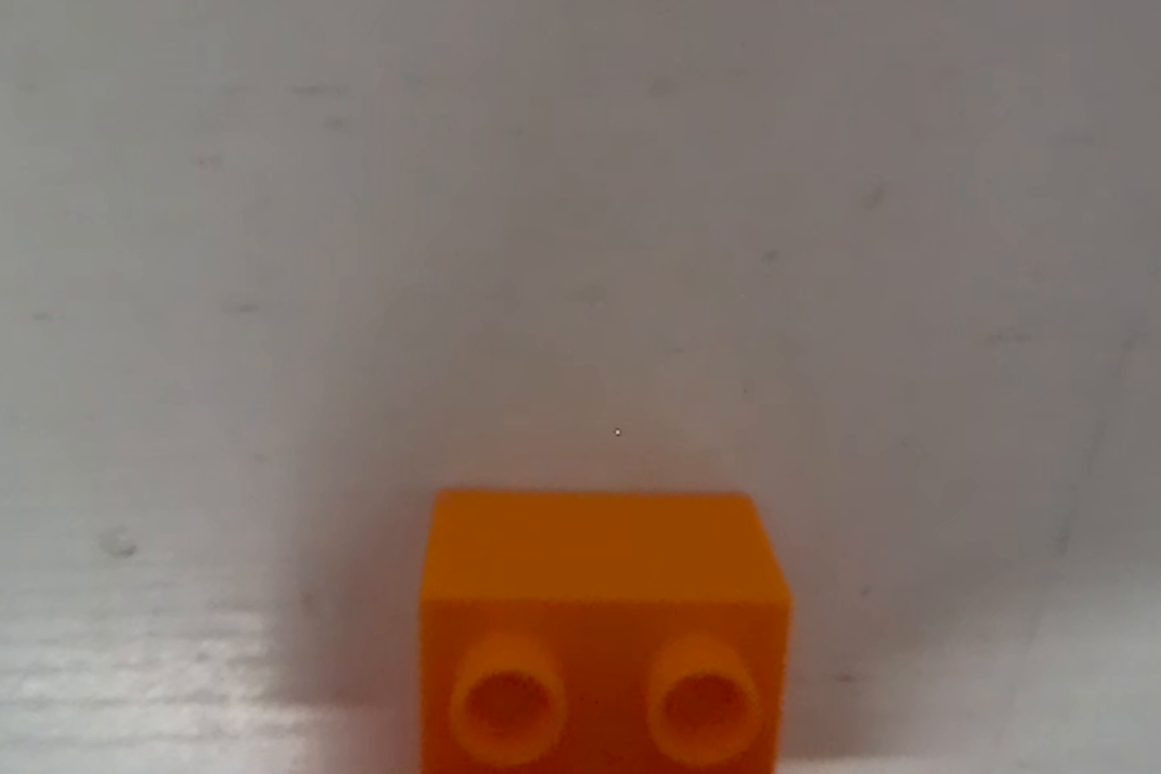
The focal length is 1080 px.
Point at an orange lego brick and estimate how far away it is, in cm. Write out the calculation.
Pixel: (603, 610)
Endpoints: (421, 638), (786, 646)
Size in the image = √((786 - 421)² + (646 - 638)²) = 365 px
Physical size ≈ 2.8 cm
Distance = focal length × physical size / size in the image = 1080 × 2.8 / 365 = 8.3 cm
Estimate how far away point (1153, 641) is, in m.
0.12
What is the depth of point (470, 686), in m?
0.08
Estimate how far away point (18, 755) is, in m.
0.11
